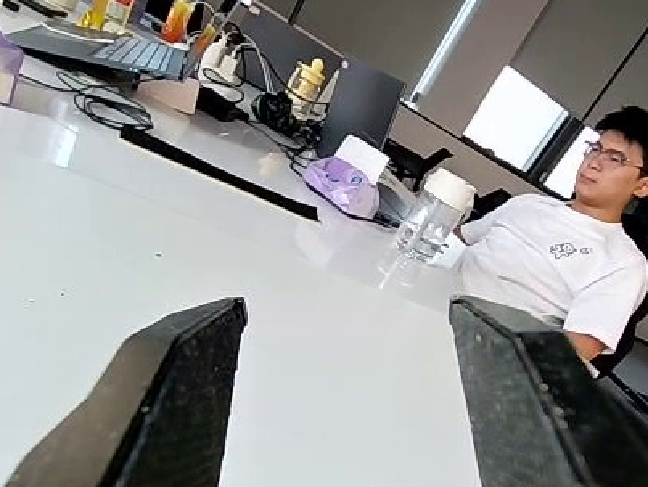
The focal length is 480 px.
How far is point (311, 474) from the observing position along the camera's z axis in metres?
0.274

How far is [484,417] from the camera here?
81mm

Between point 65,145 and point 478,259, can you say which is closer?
point 65,145

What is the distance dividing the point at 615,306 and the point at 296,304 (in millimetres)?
860

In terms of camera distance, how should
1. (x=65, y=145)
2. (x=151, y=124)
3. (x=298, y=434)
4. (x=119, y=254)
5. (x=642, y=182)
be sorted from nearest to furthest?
(x=298, y=434)
(x=119, y=254)
(x=65, y=145)
(x=151, y=124)
(x=642, y=182)

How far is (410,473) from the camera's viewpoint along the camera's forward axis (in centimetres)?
32.0

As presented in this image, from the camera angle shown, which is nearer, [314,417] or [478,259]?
[314,417]

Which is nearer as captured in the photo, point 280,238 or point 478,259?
point 280,238

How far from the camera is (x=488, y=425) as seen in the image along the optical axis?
7.9 centimetres

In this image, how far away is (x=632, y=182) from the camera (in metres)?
1.043

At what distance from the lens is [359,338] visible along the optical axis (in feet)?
1.503

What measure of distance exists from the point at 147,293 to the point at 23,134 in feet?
0.801

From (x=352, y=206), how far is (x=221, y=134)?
0.882 ft

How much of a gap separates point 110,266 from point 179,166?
0.294m

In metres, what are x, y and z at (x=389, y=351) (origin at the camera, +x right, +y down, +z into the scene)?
(0.065, 0.105, 0.467)

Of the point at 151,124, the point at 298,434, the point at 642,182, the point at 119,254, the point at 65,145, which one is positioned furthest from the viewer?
the point at 642,182

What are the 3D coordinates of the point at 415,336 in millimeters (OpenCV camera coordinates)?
(103, 105, 536)

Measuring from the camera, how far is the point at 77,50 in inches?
29.28

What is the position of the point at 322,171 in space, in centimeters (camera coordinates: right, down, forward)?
(-0.2, -12.5, 85.7)

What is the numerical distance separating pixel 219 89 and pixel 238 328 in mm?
1184

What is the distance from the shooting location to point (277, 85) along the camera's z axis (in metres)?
1.422

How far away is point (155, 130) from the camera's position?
696 mm

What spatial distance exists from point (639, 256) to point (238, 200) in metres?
0.901
